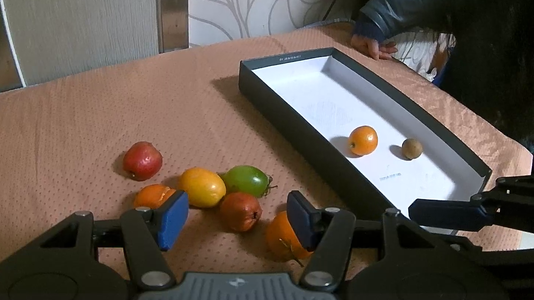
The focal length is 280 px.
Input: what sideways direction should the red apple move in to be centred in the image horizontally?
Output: right
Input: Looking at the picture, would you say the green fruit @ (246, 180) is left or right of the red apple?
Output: right
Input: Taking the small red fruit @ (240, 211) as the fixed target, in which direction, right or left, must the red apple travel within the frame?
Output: right
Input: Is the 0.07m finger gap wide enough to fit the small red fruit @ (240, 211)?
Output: yes
